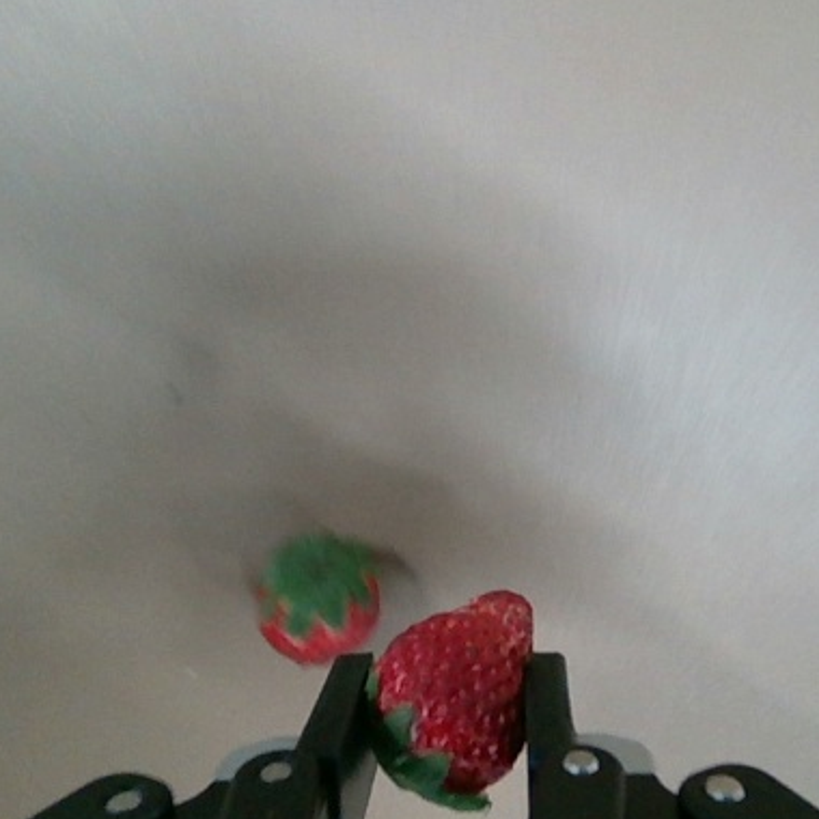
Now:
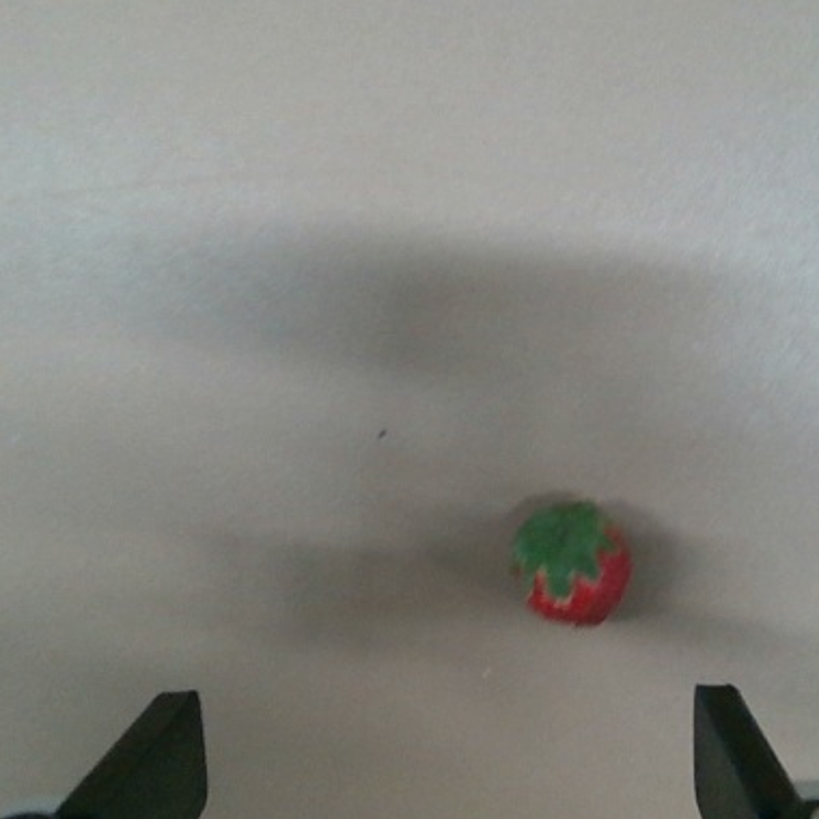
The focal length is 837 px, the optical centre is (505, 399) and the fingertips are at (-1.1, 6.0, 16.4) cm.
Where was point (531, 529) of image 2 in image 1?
[290, 552]
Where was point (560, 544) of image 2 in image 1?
[314, 580]
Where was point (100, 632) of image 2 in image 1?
out of view
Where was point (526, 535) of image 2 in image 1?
[283, 557]
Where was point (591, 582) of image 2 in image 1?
[332, 630]
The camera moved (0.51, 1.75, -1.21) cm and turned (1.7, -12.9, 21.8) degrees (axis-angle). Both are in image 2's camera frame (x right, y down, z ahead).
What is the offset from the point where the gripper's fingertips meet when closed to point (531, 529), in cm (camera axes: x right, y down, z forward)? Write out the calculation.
Same point in image 1: (290, 552)
Lens distortion: small
Without the rotation = (290, 552) rotated by (-1.7, 12.9, -21.8) degrees = (553, 606)
Shift in y = 606 − 529 = 77 px
Pixels from centre = 606 − 399 = 207 px
Depth = (focal length × move down − pixels from centre × move ahead) / shift = (837 × 1.75 − 207 × (-1.21)) / 77 = (1464.75 − (-250.47)) / 77 = 1715.22 / 77 = 22.3 cm
Right of the camera = (x − centre x) × depth / focal length = (531 − 505) × 22.3 / 837 = 0.7 cm
Down from the camera = (y − centre y) × depth / focal length = (529 − 399) × 22.3 / 837 = 3.5 cm
From the fingertips = (right, down, depth) − fingertips = (0.7, 3.5, 22.3) − (-1.1, 6.0, 16.4) = (1.8, -2.5, 5.9) cm
Between the fingers? no
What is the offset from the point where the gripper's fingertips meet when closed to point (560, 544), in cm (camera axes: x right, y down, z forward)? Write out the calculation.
Same point in image 1: (314, 580)
Lens distortion: small
Without the rotation = (314, 580) rotated by (-1.7, 12.9, -21.8) degrees = (585, 625)
Shift in y = 625 − 544 = 81 px
Pixels from centre = 625 − 399 = 226 px
Depth = (focal length × move down − pixels from centre × move ahead) / shift = (837 × 1.75 − 226 × (-1.21)) / 81 = (1464.75 − (-273.46)) / 81 = 1738.21 / 81 = 21.5 cm
Right of the camera = (x − centre x) × depth / focal length = (560 − 505) × 21.5 / 837 = 1.4 cm
Down from the camera = (y − centre y) × depth / focal length = (544 − 399) × 21.5 / 837 = 3.7 cm
From the fingertips = (right, down, depth) − fingertips = (1.4, 3.7, 21.5) − (-1.1, 6.0, 16.4) = (2.5, -2.3, 5.1) cm
Between the fingers? no
